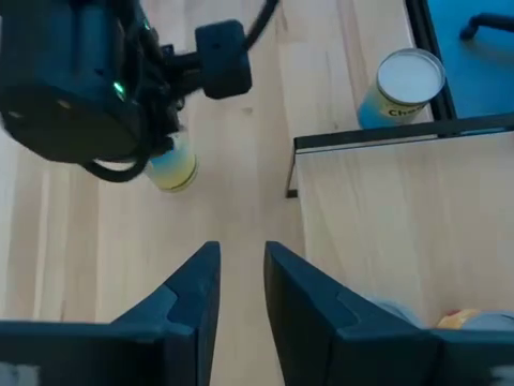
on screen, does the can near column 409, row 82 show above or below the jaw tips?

Above.

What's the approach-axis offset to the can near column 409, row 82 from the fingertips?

30.3 centimetres.

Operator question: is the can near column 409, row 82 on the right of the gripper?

Yes.

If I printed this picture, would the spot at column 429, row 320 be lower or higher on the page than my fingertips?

Lower.

